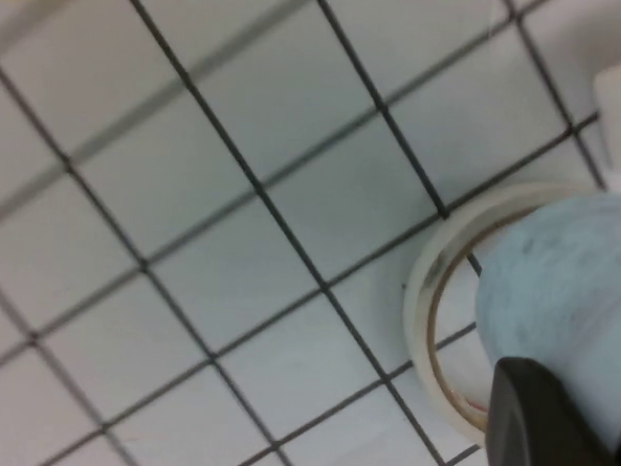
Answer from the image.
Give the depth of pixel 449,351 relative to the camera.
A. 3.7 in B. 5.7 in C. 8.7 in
C.
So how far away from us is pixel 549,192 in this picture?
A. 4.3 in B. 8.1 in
B.
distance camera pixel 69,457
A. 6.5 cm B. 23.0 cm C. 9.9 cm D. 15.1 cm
B.
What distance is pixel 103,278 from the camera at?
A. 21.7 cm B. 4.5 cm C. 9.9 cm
A.
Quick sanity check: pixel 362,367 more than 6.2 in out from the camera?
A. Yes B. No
A.
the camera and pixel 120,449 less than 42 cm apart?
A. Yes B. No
A.
